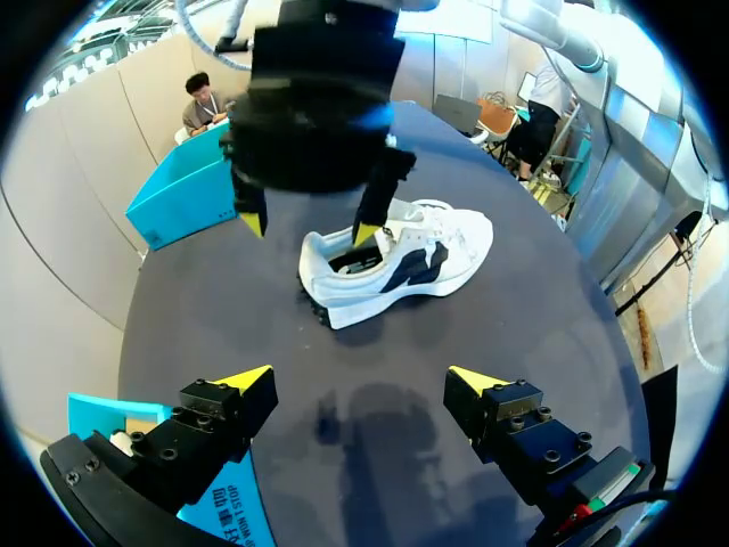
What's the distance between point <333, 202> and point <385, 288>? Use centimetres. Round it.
26
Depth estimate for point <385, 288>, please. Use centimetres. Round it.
27
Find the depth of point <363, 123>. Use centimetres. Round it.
7
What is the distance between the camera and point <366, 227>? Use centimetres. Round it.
20
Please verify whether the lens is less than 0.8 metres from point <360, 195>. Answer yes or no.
Yes.
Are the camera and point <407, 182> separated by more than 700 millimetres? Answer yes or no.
No.
